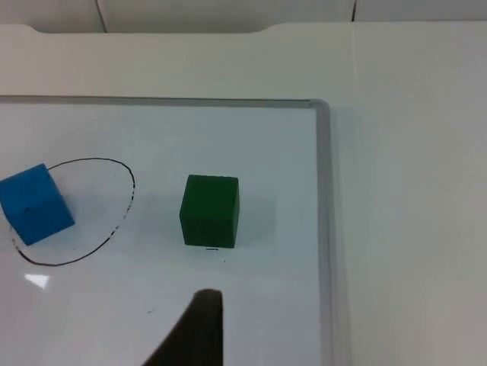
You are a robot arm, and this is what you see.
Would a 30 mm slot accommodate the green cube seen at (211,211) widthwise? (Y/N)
N

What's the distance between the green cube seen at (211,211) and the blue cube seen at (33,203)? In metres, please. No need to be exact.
around 0.16 m

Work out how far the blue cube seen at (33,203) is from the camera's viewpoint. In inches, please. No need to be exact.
around 17 in

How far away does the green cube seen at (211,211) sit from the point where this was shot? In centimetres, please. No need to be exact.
around 41 cm

